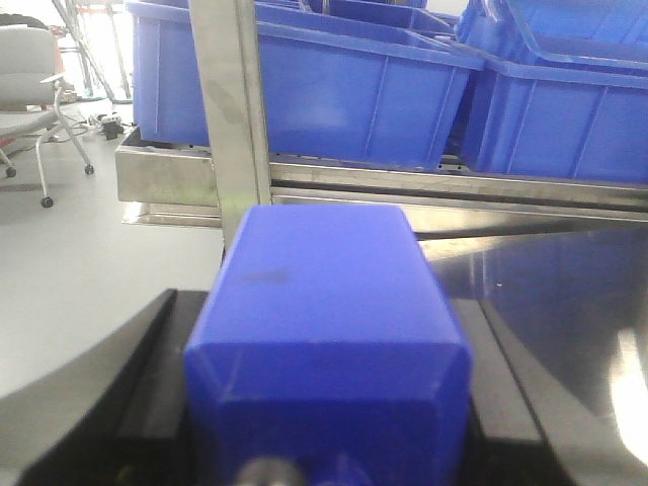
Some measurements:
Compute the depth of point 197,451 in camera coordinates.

roughly 0.079 m

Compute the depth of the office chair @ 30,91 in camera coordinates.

roughly 2.431 m

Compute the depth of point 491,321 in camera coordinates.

roughly 0.100 m

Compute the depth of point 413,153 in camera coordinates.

roughly 0.739 m

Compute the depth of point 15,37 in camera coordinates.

roughly 2.418 m

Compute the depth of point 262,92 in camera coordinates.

roughly 0.564 m

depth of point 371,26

roughly 0.809 m

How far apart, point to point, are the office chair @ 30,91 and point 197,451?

roughly 2.778 m

